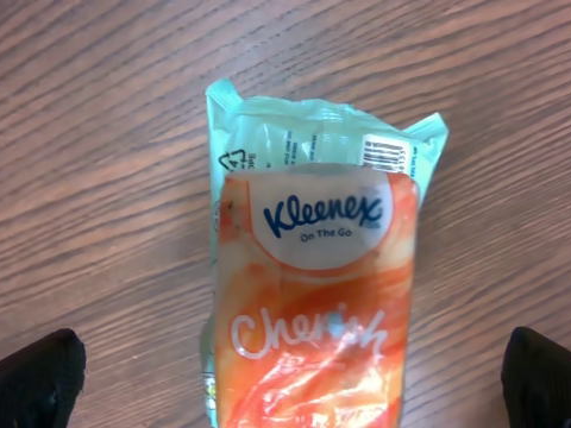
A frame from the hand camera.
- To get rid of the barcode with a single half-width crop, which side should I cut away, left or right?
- Right
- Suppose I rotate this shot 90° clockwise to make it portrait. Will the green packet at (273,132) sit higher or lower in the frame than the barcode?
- Higher
